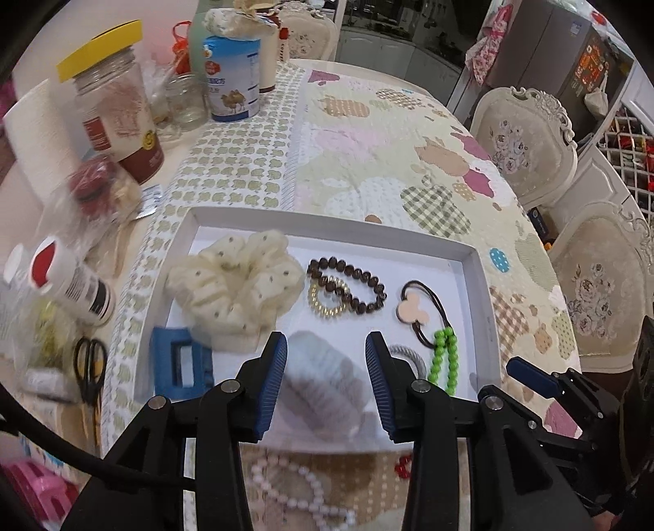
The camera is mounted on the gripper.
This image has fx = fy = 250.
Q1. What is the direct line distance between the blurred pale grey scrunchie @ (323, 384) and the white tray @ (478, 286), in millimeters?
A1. about 211 mm

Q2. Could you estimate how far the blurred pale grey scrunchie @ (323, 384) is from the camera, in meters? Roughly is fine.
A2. about 0.17 m

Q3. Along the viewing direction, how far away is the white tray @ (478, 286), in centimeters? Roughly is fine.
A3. about 26 cm

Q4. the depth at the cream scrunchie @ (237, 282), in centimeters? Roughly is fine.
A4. about 21 cm

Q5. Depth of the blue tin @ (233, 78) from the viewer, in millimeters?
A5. about 304 mm

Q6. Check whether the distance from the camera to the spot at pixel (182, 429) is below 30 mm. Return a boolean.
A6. false

